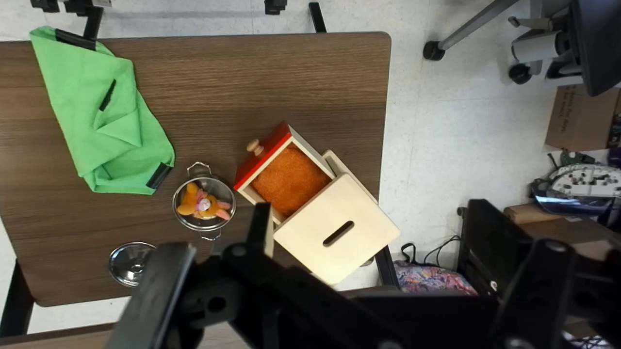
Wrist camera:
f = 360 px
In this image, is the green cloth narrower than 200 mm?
Yes
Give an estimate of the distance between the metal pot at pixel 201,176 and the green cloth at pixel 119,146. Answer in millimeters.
124 mm
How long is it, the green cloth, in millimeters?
221 mm
